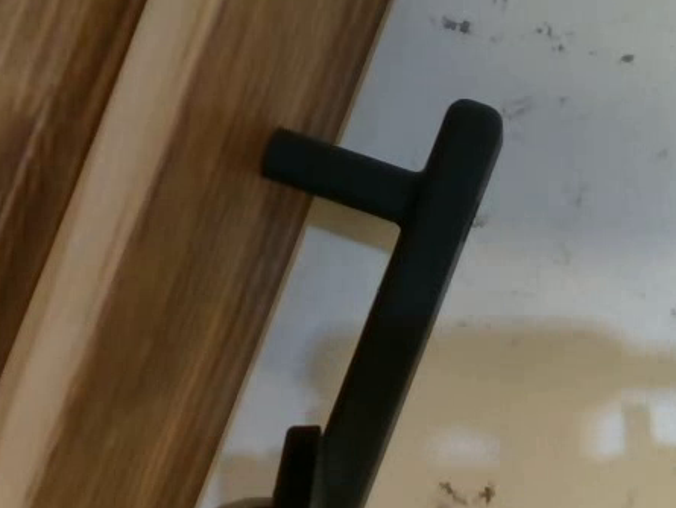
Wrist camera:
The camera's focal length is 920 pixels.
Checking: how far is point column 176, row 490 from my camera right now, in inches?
10.5in
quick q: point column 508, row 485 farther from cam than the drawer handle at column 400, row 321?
yes
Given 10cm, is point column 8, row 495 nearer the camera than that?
no
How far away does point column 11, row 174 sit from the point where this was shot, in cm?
18.0cm
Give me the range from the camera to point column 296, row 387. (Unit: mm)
298mm
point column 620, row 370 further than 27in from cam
no
